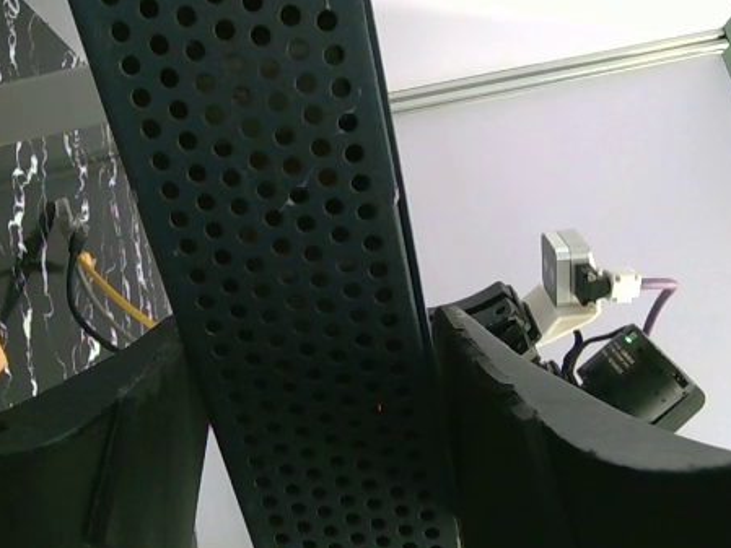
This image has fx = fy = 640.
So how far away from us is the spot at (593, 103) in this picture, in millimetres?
1057 millimetres
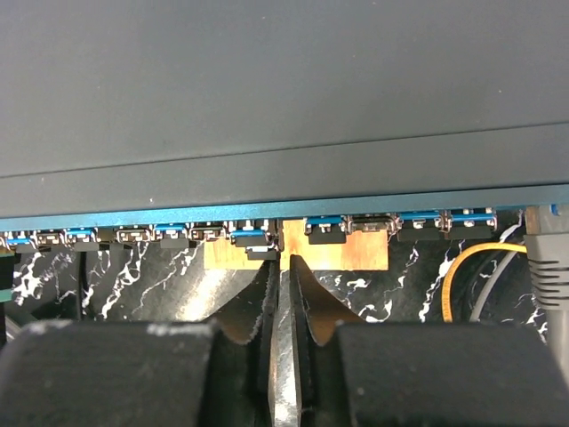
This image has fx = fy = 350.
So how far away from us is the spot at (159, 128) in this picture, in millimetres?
116 millimetres
